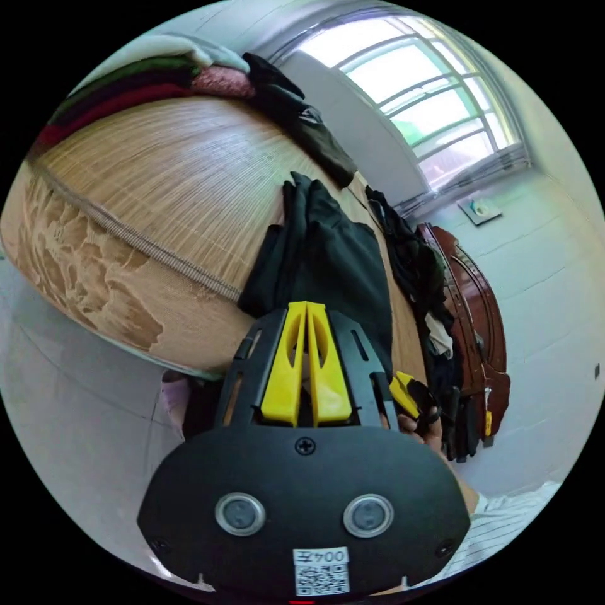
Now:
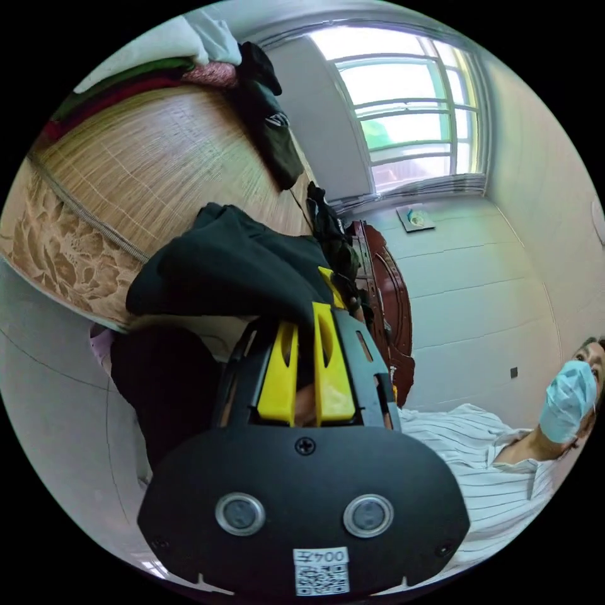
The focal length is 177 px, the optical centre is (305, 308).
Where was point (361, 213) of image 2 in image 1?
[424, 215]
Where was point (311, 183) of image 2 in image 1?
[367, 187]
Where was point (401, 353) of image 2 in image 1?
[495, 371]
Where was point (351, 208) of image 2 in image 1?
[412, 211]
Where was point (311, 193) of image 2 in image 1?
[371, 195]
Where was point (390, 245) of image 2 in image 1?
[463, 244]
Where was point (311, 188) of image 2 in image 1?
[369, 191]
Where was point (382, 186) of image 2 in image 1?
[435, 182]
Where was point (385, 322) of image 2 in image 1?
[476, 335]
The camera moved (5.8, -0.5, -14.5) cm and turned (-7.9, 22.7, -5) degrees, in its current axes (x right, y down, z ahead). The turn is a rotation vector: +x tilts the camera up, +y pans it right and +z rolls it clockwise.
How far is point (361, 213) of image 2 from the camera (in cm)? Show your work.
Same point in image 1: (424, 215)
Lens distortion: too large to triangulate
Depth ~ 237.3 cm
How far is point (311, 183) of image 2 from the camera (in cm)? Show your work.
Same point in image 1: (367, 187)
Lens distortion: too large to triangulate
Depth ~ 111.3 cm
